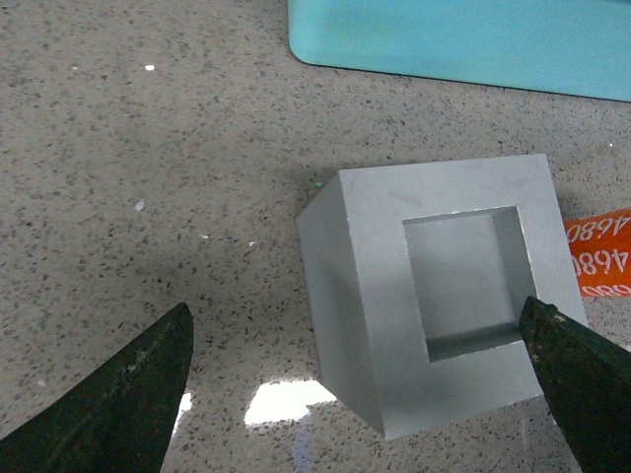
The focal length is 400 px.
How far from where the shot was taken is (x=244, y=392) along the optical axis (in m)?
0.190

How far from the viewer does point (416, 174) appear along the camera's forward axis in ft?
0.462

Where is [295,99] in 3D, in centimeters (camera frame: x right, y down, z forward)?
(-1.1, -8.1, 22.2)

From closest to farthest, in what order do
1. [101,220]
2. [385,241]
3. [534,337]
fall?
[534,337], [385,241], [101,220]

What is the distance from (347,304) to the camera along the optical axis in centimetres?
14.4

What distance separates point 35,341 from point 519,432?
0.256m

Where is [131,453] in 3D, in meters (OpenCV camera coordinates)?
(-0.034, 0.039, 0.073)

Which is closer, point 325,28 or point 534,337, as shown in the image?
point 534,337

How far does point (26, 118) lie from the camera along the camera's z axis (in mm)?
187

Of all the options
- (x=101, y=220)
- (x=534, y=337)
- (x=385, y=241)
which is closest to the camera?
(x=534, y=337)

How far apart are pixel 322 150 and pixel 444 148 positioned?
0.254ft

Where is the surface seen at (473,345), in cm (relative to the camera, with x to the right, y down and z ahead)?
(5.8, 3.7, 14.3)

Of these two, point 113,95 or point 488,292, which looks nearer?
point 488,292

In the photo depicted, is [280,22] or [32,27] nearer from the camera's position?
[32,27]

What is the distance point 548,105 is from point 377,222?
21.2 cm

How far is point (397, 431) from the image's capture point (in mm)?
124

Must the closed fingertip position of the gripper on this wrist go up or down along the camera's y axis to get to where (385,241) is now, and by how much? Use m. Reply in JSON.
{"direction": "up", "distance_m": 0.019}

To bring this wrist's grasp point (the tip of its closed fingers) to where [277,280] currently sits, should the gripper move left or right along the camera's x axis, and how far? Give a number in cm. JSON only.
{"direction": "left", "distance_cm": 2.9}

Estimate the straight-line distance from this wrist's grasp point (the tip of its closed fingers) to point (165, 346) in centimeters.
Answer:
4.6

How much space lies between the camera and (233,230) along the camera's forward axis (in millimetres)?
201

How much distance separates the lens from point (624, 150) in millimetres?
279

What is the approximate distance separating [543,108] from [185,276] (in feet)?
0.840

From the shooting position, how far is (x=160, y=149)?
199 millimetres

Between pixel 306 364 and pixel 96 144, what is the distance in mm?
151

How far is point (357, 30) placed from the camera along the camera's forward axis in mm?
191

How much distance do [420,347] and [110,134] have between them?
0.175m

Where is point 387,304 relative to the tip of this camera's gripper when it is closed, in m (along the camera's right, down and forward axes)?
(0.014, 0.002, 0.029)
